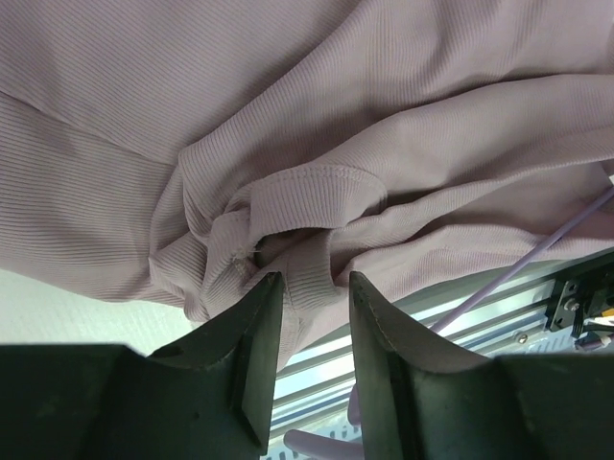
Please report how much more distance separates the camera from the spot at (89, 310) than from the spot at (94, 30). Reply in plain English.
=> 58 mm more distance.
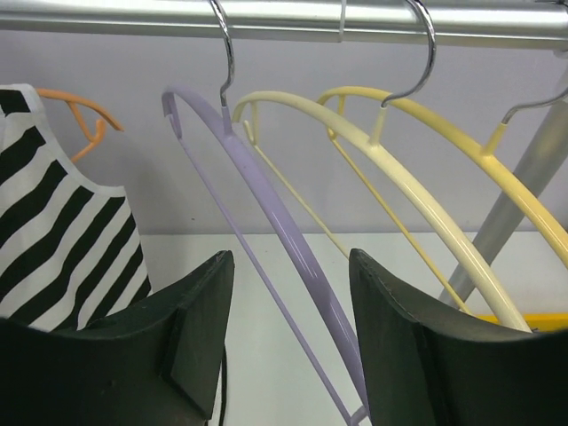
Please report how much more distance separates the camera from the spot at (445, 153) than from the spot at (379, 121). Reply in plain English.
=> 417 mm more distance.
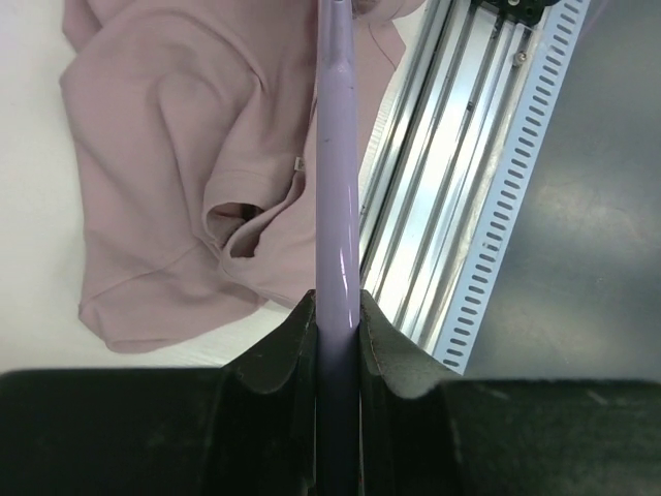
Please report how much more distance separates the camera from the spot at (567, 375) than from the spot at (134, 360). Reply in plain English.
=> 87 mm more distance.
